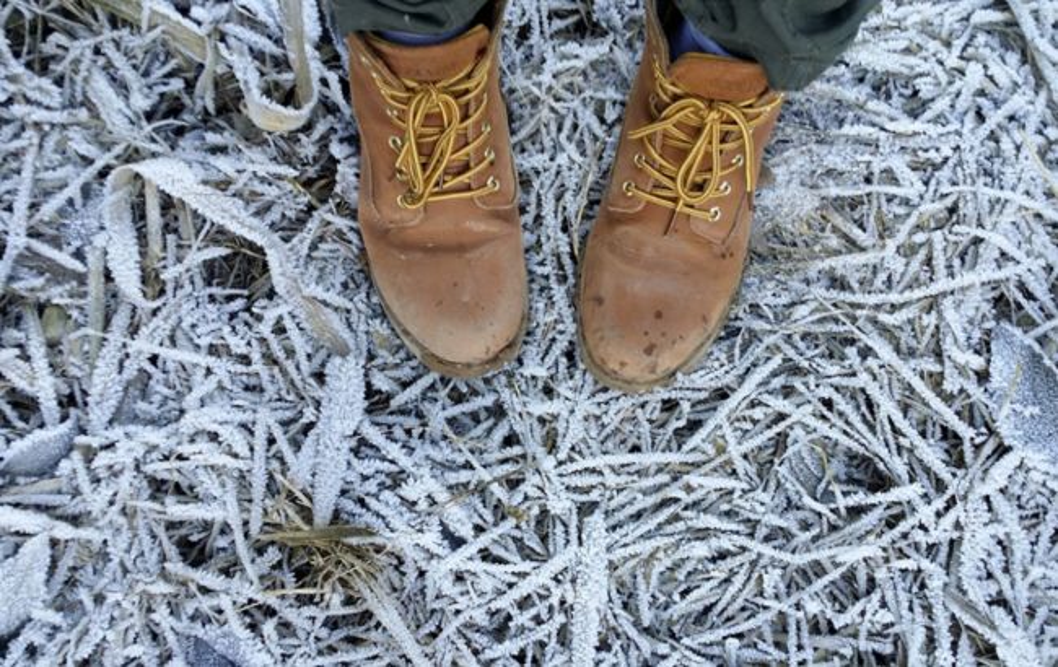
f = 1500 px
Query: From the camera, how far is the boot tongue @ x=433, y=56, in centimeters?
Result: 85.9 centimeters.
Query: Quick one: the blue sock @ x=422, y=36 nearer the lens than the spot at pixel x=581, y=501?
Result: Yes.
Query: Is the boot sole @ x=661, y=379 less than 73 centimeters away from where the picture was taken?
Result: No.
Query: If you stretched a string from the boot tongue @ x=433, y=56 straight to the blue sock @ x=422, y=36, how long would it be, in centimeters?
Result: 1.3 centimeters.
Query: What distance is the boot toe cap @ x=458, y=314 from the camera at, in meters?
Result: 0.953 meters.
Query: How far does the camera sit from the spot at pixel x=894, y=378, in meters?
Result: 1.012 meters.
